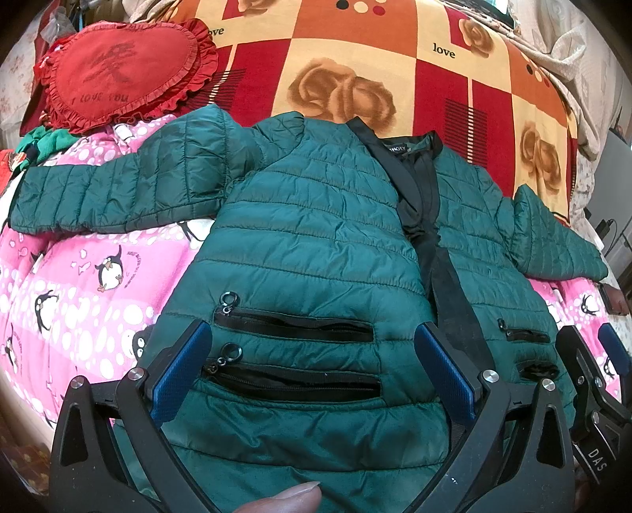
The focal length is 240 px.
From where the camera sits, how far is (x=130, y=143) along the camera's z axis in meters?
0.310

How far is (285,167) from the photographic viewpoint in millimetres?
285

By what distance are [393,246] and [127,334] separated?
0.256m

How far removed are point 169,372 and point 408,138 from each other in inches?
18.57

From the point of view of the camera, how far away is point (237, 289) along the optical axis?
0.173 m

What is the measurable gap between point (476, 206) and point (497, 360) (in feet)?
0.890

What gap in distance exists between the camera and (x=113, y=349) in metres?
0.134

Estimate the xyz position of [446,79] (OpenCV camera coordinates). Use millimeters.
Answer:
(276, -373, 350)

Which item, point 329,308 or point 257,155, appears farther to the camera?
point 257,155

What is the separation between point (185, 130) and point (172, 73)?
27.6cm

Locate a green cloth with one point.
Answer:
(51, 142)

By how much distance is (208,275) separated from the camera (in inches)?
6.93

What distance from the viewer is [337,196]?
281 millimetres

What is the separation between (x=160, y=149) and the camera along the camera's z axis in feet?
0.822

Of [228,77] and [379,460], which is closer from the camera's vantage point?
[379,460]

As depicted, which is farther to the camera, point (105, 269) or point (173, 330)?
point (105, 269)

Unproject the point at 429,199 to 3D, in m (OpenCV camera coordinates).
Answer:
(0.165, -0.084, 0.315)

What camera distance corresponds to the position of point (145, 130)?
0.329 meters
